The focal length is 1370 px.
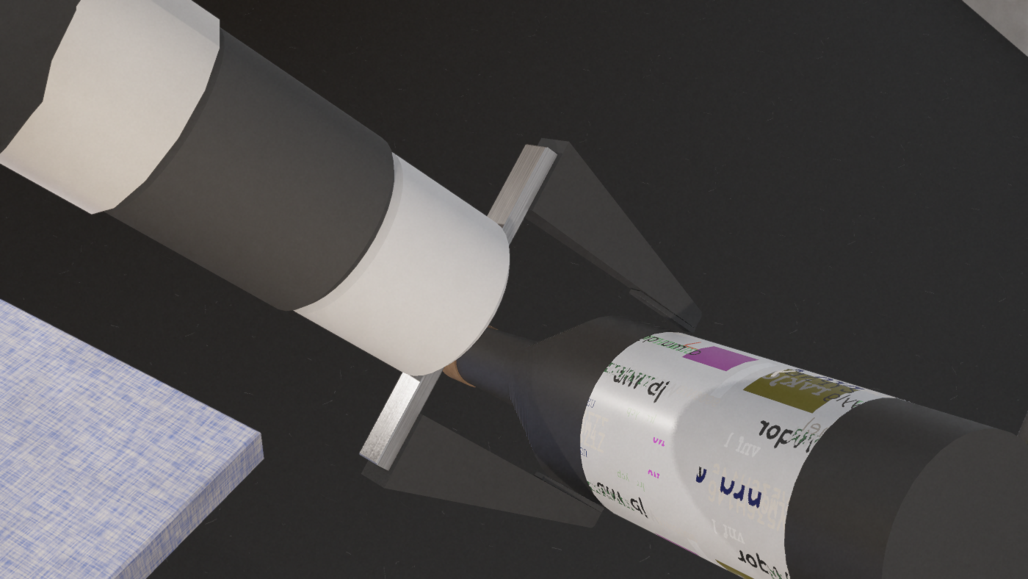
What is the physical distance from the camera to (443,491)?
1.580 feet

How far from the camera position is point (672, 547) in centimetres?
183.0

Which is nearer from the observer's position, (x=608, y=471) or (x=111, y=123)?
(x=111, y=123)

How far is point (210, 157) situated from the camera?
0.389m

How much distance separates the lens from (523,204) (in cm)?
48.0

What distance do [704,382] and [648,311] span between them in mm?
1697

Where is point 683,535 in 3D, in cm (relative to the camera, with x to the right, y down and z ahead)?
(5.9, 8.6, 48.2)

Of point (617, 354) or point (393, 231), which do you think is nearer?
point (393, 231)

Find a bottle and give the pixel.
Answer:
(761,456)

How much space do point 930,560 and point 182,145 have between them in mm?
249

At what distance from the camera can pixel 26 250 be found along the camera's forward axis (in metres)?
2.218

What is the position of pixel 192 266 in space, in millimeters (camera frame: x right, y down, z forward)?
(-517, -37, 2206)

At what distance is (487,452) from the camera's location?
0.490m

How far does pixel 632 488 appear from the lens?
496 mm

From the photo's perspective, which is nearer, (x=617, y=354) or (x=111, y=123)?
(x=111, y=123)

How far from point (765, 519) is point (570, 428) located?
4.27 inches

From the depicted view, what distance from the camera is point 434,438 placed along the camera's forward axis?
1.557ft

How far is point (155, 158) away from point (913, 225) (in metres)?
2.134
